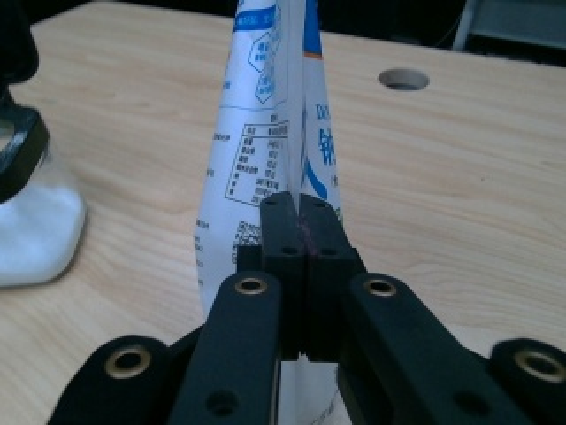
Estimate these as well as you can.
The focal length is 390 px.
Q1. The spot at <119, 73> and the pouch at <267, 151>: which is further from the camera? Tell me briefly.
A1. The spot at <119, 73>, I'd say.

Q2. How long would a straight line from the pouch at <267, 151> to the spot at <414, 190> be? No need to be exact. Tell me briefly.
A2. Looks like 7 inches.

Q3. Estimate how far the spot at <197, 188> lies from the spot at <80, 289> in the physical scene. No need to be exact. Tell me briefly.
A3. Estimated: 4 inches.

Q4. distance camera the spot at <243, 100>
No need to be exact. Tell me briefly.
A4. 5 inches, roughly.

